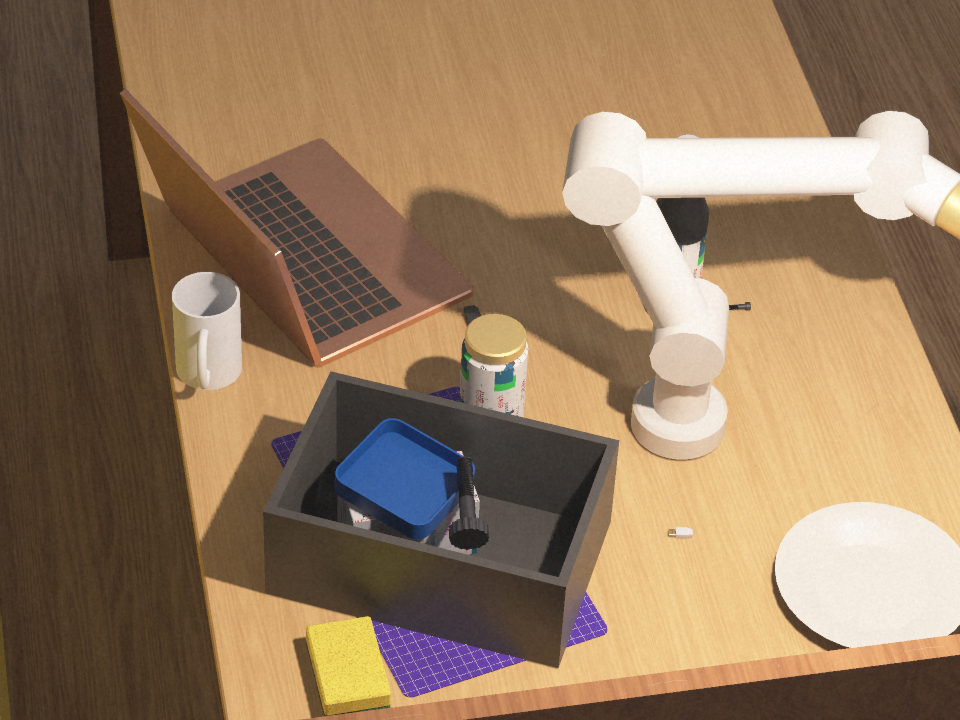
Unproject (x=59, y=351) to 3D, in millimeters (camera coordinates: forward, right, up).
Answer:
(4059, -619, 13)

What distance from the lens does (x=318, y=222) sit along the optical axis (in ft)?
10.13

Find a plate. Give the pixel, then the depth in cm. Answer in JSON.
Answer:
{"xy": [870, 575], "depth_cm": 276.0}

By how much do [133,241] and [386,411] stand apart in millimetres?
1493

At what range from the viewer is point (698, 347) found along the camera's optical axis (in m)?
2.76

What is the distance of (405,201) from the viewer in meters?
3.14

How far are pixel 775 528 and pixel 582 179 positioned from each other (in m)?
0.44

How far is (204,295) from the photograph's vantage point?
9.546 feet

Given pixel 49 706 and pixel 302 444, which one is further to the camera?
pixel 49 706

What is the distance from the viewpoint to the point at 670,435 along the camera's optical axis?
2.85 metres

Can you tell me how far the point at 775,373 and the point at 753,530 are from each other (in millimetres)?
230

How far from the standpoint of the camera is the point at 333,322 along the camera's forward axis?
297.7 centimetres

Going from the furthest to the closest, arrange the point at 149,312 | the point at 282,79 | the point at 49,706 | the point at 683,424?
the point at 149,312 > the point at 49,706 > the point at 282,79 > the point at 683,424

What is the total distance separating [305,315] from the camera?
2.98 meters

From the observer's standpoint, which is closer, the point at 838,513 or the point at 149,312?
the point at 838,513

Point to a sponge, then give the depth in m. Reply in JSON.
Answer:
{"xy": [347, 666], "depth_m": 2.624}

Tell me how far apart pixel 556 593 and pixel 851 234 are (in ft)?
2.42

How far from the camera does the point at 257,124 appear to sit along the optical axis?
3226mm

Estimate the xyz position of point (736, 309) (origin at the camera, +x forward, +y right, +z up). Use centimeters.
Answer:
(303.3, 28.2, 5.6)
